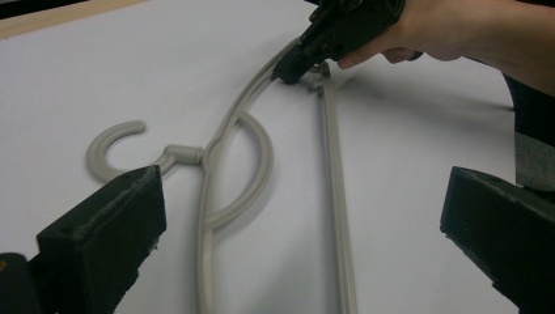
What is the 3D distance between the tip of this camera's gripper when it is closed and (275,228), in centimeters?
9.1

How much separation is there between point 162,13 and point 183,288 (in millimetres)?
374

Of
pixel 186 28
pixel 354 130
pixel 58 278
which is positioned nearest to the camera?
pixel 58 278

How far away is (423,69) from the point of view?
0.380m

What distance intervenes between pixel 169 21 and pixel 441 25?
12.80 inches

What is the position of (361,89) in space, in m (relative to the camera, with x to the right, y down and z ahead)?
(0.098, -0.079, 0.329)

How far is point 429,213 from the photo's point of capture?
22.0 cm

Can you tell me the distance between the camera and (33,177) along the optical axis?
19.5 cm

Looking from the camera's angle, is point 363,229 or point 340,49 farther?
point 340,49

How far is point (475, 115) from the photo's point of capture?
1.058ft

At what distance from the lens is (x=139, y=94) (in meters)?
0.270

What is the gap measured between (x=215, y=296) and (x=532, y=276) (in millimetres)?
142

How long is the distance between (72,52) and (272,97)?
0.218 metres

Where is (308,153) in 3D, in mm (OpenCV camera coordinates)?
(27, -3, 247)

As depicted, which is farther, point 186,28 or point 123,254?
point 186,28

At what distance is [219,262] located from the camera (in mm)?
173

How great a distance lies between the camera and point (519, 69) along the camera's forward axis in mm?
255

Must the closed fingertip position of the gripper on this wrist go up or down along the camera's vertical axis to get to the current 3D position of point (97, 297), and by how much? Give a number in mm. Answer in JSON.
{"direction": "down", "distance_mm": 23}

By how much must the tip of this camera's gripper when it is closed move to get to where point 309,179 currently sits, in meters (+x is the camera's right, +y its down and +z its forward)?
(0.016, 0.011, 0.114)

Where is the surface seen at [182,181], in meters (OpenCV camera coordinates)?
(-0.070, 0.018, 0.210)

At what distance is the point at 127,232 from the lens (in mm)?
70

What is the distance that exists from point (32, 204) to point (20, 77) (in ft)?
0.507

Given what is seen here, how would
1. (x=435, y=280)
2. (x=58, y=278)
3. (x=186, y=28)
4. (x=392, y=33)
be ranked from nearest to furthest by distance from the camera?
(x=58, y=278) → (x=435, y=280) → (x=392, y=33) → (x=186, y=28)

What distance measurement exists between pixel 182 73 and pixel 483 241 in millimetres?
298

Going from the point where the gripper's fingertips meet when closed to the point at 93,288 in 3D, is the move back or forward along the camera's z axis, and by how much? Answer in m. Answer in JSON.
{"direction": "back", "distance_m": 0.054}

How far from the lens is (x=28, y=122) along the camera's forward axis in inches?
8.95

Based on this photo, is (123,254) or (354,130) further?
(354,130)
